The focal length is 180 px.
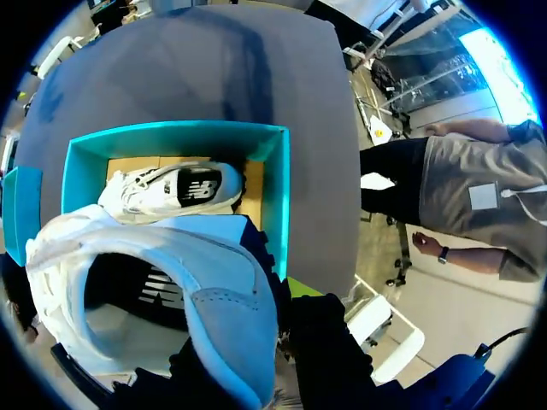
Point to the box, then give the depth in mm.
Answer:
(279,196), 231 mm

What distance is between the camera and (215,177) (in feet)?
0.92

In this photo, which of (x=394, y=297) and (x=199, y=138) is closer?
(x=199, y=138)

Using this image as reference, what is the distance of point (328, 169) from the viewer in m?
0.38

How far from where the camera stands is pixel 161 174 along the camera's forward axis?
0.22 meters

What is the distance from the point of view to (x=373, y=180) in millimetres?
1271

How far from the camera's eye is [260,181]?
0.34 metres

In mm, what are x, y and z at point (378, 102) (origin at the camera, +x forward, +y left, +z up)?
(1352, -1072, 1072)

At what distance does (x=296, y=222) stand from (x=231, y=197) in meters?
0.17

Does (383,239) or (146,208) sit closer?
(146,208)

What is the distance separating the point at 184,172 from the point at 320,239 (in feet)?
0.99

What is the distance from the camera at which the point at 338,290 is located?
0.40 m

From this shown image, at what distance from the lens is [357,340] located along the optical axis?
85.1cm

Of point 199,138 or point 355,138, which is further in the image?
point 355,138

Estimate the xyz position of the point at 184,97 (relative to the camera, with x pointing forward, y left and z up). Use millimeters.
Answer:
(309, 193, 246)

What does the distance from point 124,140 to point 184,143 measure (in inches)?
4.14

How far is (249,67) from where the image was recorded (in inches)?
13.25

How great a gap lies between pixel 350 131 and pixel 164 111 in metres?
0.44
